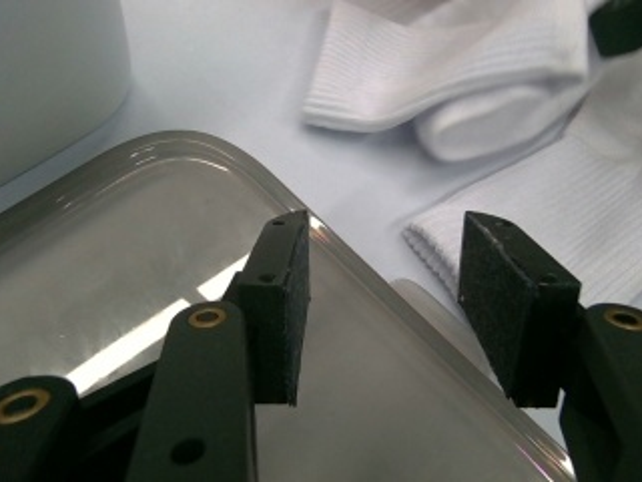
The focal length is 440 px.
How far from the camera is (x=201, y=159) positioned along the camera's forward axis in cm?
15.5

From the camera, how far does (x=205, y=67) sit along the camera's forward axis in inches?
6.88

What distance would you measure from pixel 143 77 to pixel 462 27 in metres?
0.15

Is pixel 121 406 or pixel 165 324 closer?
pixel 121 406

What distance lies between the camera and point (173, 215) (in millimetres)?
145

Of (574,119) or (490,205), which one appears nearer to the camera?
(490,205)

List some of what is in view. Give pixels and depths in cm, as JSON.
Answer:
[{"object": "crumpled sock", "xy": [460, 69], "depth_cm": 15.6}]

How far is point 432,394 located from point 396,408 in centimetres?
1.3

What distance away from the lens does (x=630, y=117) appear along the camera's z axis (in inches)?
8.15

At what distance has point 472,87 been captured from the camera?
156mm

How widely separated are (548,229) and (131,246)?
15.3cm

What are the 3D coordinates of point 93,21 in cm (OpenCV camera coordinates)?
(-6.3, -6.1, 12.2)

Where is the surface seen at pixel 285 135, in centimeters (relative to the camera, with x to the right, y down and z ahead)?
(-1.3, -4.0, 16.7)

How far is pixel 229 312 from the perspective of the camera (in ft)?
0.25

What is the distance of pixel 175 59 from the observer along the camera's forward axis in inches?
6.83

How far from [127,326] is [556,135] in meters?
0.19

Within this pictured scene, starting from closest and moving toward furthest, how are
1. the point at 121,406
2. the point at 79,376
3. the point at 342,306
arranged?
the point at 121,406 → the point at 79,376 → the point at 342,306

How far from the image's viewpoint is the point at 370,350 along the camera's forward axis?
0.14 meters
